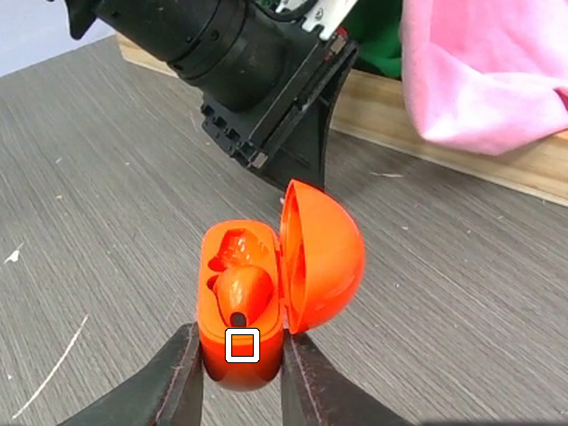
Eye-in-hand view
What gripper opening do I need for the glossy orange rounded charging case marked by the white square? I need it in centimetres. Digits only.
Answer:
4.5
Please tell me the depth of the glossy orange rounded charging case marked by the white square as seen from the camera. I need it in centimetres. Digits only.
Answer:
12.1
